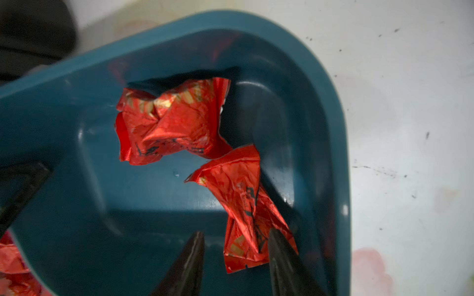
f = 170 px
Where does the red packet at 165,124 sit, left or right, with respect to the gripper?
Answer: left
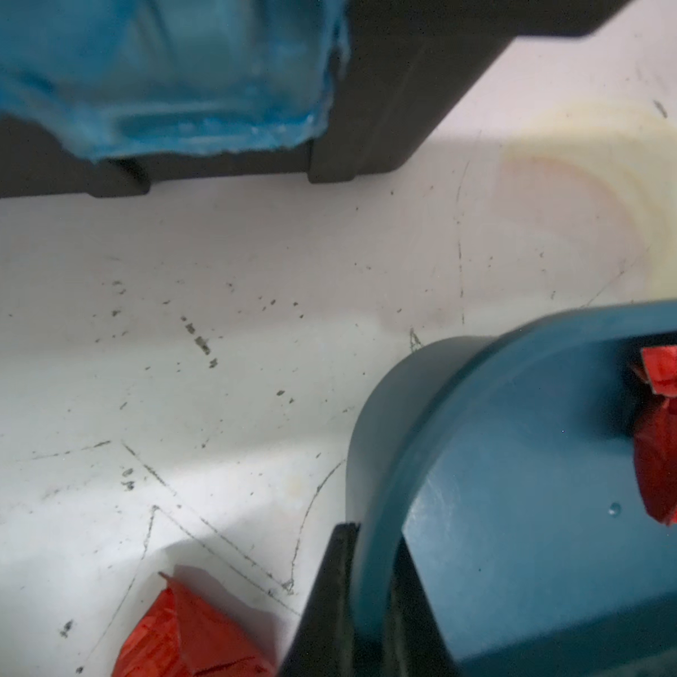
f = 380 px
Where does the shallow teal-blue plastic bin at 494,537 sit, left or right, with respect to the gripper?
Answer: right
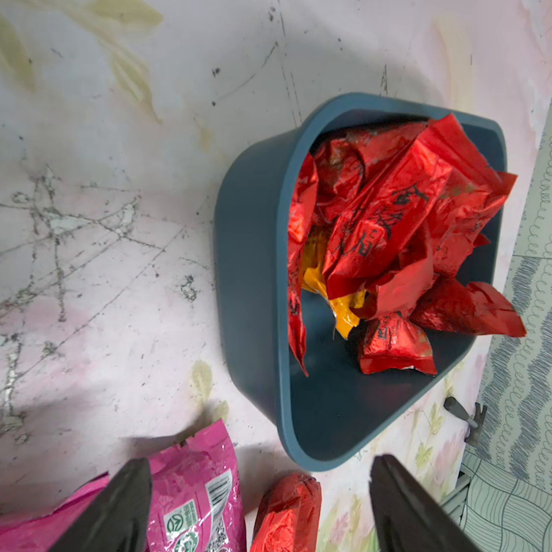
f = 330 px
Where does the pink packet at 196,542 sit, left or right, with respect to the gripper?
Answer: left
